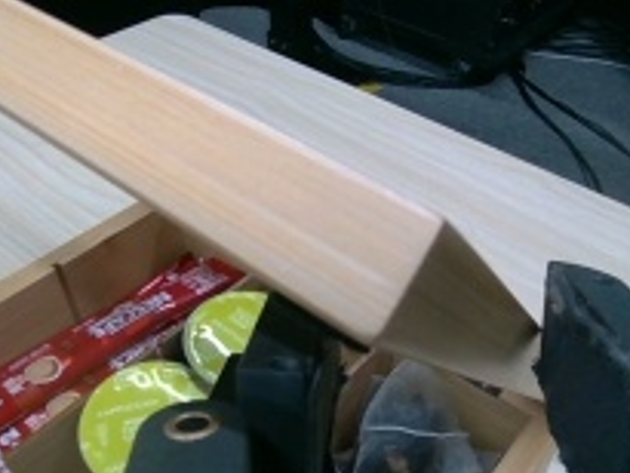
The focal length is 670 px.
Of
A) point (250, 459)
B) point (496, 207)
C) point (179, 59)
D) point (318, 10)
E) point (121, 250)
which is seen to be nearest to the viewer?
point (250, 459)

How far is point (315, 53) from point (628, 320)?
1.813 meters

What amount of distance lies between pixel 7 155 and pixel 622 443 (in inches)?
20.11

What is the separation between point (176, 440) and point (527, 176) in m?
0.459

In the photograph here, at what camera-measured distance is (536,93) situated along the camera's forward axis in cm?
179.7

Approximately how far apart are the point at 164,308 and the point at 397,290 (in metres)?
0.264

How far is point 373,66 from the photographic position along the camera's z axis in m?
1.828

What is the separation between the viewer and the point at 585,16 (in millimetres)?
2119

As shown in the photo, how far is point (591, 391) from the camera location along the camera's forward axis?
78 millimetres

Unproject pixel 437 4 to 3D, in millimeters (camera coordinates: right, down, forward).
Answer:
(322, -600, 1734)

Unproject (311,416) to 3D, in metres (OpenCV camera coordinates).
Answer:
(0.000, 0.020, 0.073)

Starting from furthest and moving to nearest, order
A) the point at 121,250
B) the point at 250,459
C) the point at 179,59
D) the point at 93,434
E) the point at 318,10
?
the point at 318,10 > the point at 179,59 > the point at 121,250 > the point at 93,434 > the point at 250,459

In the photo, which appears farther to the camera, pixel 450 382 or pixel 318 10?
pixel 318 10

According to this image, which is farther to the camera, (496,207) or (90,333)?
(496,207)

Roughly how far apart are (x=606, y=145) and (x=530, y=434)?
5.080ft

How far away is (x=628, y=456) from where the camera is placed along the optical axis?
7.0 centimetres

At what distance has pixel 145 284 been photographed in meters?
0.352

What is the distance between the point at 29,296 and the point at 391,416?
0.170 m

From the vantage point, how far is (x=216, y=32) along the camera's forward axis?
65.5cm

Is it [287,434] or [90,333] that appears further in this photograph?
[90,333]

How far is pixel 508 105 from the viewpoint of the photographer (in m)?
1.747

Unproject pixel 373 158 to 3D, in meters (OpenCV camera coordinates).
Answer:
(0.045, -0.058, 0.504)

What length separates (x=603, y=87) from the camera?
1837mm
